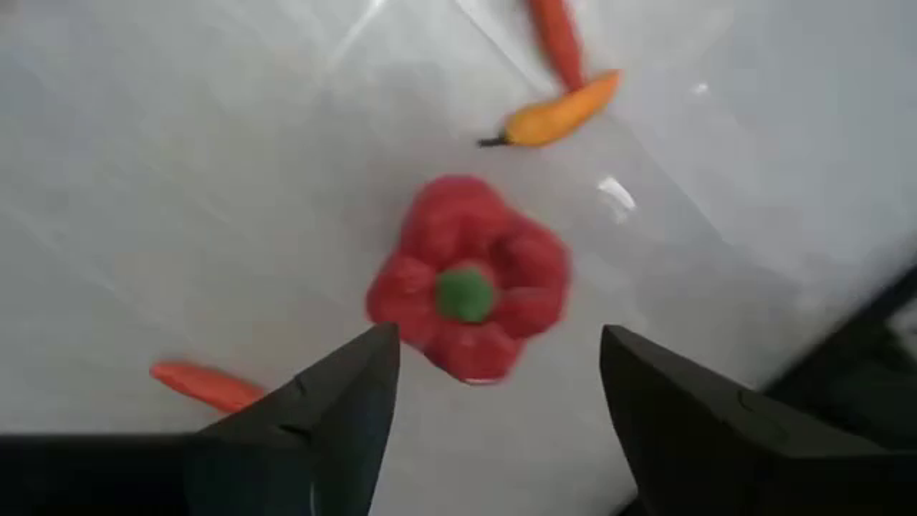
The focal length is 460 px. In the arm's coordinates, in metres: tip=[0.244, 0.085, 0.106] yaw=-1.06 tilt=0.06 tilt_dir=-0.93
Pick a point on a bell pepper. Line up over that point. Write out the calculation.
Bell pepper: pixel (469, 280)
Spot straight below the gripper: (484, 268)
Gap right in the picture ~ -0.006 m
Gap up in the picture ~ -0.004 m
Picture right, in the arm's axes = (cos(yaw), sin(yaw)) = (cos(-1.06), sin(-1.06)) = (0.489, -0.872)
Picture up, in the arm's axes = (-sin(yaw), cos(yaw)) = (0.872, 0.489)
Move = gap right * picture right + gap up * picture up = -0.006 * (0.489, -0.872) + (-0.004) * (0.872, 0.489) = (-0.006, 0.003) m
Target = tip + move = (0.244, 0.085) + (-0.006, 0.003) = (0.238, 0.088) m
Distance to move = sqrt((-0.006)**2 + 0.003**2) = 0.007 m
Lined up to begin with (within 0.02 m)? 0.007 < 0.02, so yes
